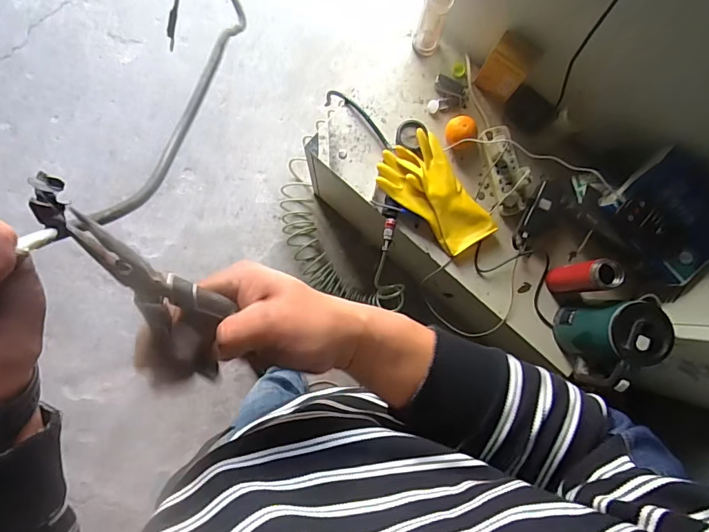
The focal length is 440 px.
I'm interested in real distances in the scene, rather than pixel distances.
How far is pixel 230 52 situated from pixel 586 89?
944 millimetres

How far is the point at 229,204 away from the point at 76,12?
2.253ft

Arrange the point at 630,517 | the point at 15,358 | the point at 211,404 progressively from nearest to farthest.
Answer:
the point at 15,358, the point at 630,517, the point at 211,404

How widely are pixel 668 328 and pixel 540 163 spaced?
374mm

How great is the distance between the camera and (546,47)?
79.4 cm

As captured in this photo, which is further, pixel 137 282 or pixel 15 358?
pixel 137 282

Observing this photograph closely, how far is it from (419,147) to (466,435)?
2.218 feet

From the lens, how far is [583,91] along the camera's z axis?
81.9 centimetres

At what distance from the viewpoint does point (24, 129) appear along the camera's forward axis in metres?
1.20

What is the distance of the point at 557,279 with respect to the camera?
32.58 inches

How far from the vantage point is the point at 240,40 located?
4.088 feet

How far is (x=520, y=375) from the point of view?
34.1 centimetres

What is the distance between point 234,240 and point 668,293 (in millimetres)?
996

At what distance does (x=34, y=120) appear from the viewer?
47.44 inches

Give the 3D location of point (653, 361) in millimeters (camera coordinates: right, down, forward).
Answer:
(446, 142, 660)

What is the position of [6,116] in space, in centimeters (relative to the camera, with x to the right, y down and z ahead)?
(-94.2, -40.6, 120.0)

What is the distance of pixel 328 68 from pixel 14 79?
0.86 metres

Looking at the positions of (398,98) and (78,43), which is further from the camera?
(78,43)

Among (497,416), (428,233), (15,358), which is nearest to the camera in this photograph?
(15,358)

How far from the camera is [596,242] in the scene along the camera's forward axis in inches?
30.60

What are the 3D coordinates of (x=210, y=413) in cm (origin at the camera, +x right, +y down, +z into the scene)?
(-39.0, 39.8, 119.9)

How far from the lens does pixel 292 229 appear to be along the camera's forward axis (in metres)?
1.21

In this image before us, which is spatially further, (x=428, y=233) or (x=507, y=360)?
(x=428, y=233)
